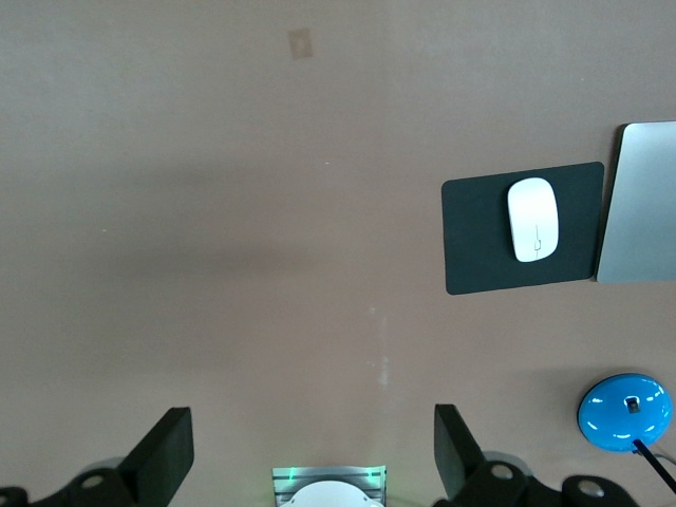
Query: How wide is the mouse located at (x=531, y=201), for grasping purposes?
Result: I'd say 5.9 cm.
